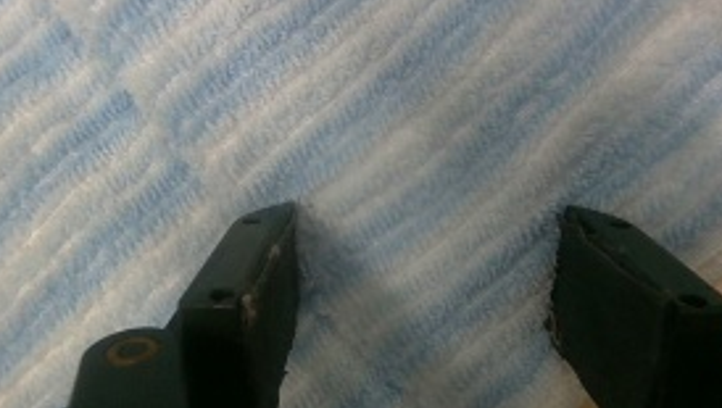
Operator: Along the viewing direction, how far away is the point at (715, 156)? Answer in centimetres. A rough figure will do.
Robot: Close to 11cm.
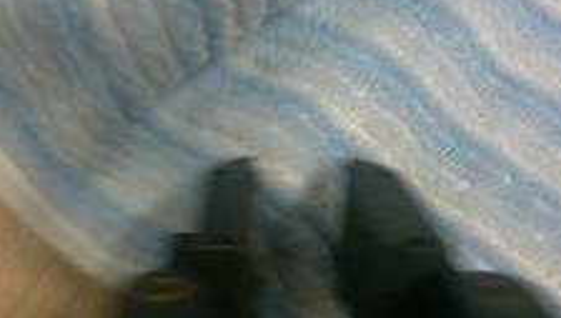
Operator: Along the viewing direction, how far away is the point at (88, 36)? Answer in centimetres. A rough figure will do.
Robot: Close to 10cm.
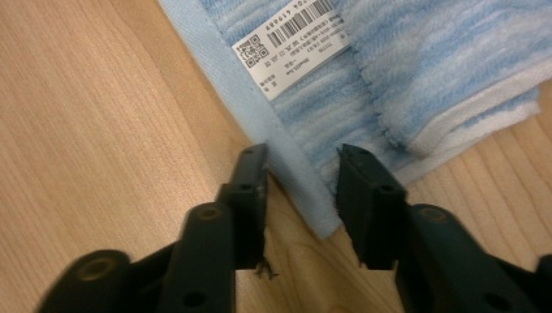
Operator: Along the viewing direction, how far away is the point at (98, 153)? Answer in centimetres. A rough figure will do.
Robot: Close to 12cm.
